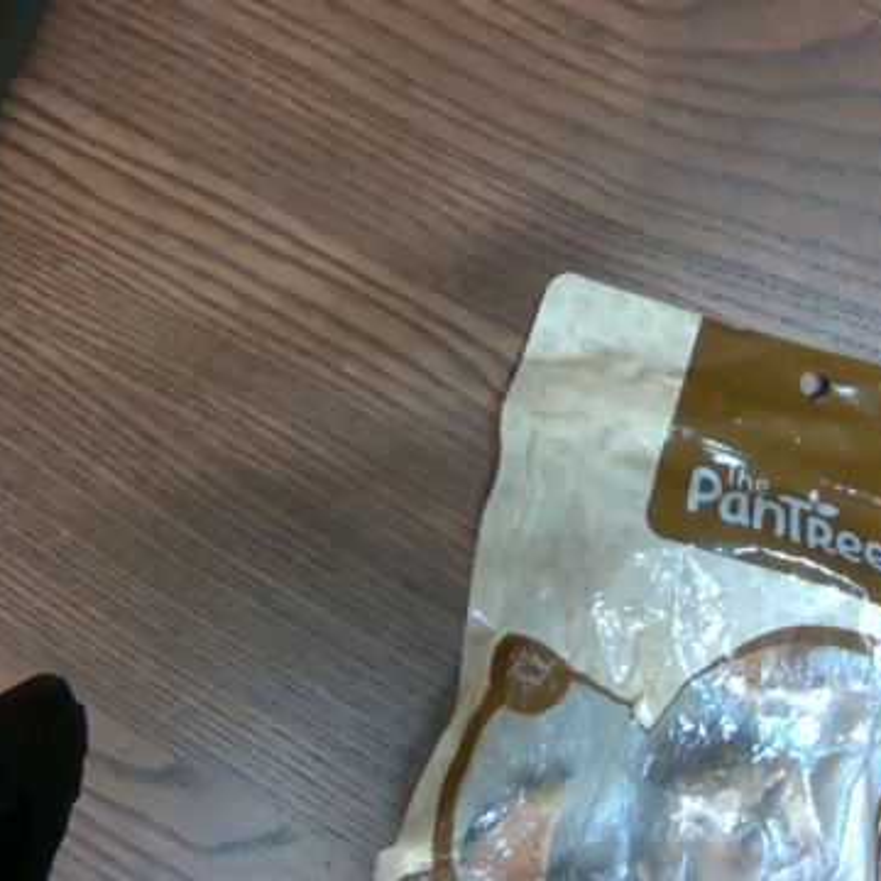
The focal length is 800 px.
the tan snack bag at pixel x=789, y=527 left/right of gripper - right
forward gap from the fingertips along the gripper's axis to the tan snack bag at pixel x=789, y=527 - 10 cm
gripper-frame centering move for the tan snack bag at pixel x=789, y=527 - 8 cm right, 3 cm down
